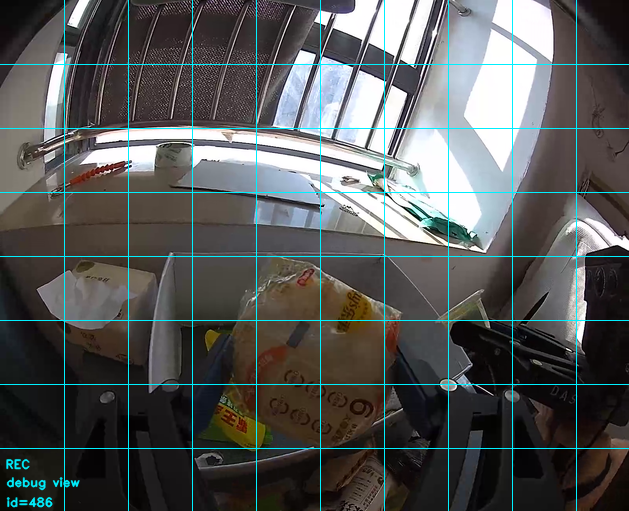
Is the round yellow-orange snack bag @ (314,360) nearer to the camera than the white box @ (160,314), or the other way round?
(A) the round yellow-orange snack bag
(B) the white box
A
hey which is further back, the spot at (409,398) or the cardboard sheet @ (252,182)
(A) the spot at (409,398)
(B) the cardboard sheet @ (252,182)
B
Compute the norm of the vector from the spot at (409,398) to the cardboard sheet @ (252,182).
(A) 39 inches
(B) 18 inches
B
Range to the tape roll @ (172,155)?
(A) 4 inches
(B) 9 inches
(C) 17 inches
C
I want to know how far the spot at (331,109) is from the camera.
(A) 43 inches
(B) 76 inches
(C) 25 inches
C
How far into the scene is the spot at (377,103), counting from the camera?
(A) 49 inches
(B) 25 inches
B
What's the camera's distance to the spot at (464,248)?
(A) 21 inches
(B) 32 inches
A
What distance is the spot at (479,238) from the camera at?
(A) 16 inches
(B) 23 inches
B
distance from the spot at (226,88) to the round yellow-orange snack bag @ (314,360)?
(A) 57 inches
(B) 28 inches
B
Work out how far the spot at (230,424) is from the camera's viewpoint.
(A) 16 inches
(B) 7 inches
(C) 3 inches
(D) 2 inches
B
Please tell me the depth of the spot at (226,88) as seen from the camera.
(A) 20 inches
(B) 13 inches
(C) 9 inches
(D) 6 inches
A
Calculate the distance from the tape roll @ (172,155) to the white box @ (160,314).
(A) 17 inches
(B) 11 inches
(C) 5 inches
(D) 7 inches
A
